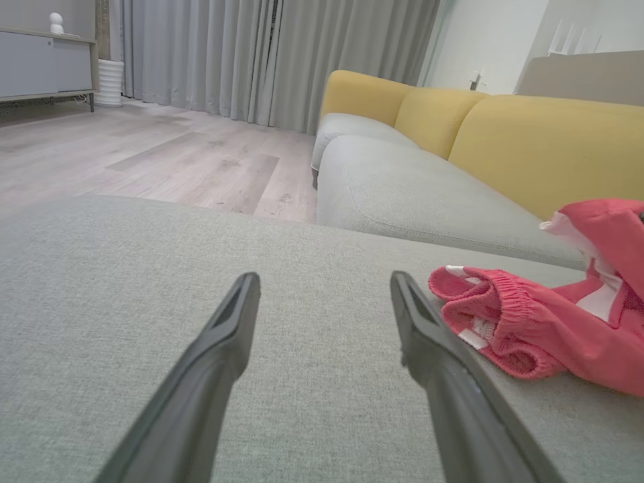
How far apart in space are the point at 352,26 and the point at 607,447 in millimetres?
3712

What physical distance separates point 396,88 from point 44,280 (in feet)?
9.22

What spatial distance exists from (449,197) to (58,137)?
2.03 meters

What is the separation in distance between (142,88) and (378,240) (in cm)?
377.8

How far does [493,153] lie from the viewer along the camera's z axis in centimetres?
126.5

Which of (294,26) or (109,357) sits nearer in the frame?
(109,357)

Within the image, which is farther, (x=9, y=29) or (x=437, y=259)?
(x=9, y=29)

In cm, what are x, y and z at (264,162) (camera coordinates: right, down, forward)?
(-37.3, -51.6, 216.0)

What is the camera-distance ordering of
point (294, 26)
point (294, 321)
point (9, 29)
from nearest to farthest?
point (294, 321) → point (9, 29) → point (294, 26)

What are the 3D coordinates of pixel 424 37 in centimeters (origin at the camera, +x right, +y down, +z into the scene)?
(100.5, -199.0, 324.3)

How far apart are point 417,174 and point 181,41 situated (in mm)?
3285

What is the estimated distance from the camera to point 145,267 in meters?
0.28

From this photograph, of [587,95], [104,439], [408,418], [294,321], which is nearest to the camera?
[104,439]

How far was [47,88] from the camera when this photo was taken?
1951 mm

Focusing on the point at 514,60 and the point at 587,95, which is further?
the point at 514,60

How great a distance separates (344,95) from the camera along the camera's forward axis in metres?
2.69

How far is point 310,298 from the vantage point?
0.28m

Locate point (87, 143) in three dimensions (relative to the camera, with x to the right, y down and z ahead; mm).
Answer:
(-1264, -531, 1760)

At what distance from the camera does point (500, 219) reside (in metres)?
0.73

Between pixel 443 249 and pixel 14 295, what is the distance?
0.44 meters

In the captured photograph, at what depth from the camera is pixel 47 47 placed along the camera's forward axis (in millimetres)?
1891

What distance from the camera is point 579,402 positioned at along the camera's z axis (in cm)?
22.5

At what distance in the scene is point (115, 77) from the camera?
2.68 m
